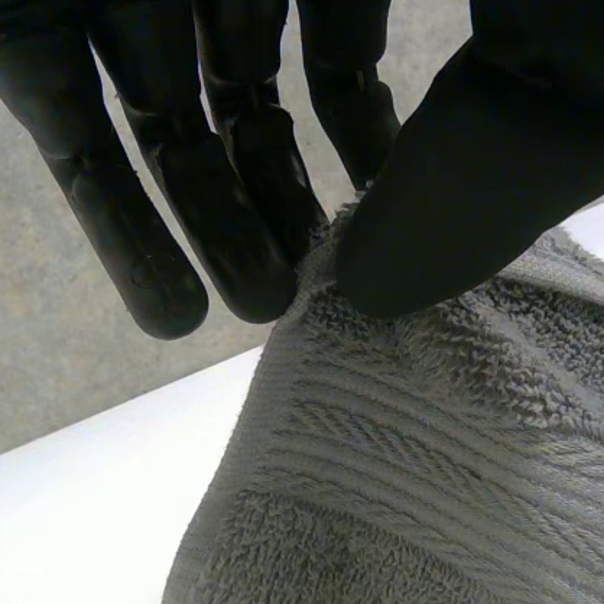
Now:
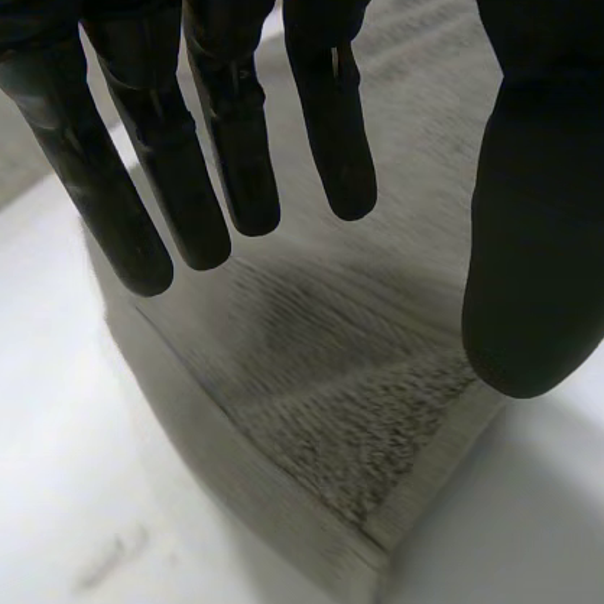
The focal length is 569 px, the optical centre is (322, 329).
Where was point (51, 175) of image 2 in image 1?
[125, 404]
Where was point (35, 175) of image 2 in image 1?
[111, 400]
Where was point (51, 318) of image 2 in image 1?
out of view
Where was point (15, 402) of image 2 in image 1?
out of view
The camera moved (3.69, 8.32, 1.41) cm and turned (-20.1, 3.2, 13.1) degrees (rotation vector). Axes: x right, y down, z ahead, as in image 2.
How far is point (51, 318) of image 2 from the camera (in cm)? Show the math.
Same point in image 1: out of view, so can't triangulate
Depth ≈ 33.0 cm
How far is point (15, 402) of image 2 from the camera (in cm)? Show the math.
Same point in image 1: out of view, so can't triangulate
Depth ≈ 28.4 cm
